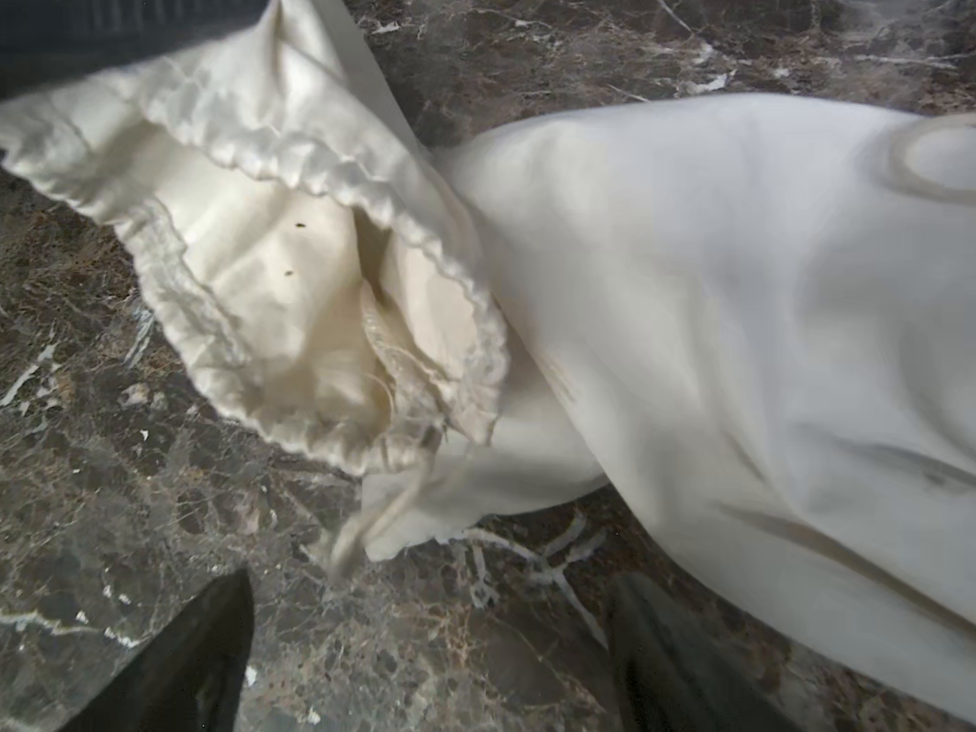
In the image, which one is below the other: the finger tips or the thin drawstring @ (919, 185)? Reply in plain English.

The finger tips appear below the thin drawstring @ (919, 185) in the image.

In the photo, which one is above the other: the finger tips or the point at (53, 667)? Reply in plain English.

In the photo, the finger tips are above the point at (53, 667).

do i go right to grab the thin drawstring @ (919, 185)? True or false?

True.

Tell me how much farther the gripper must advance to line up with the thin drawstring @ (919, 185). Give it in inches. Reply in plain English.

About 2.4 inches, forward only.

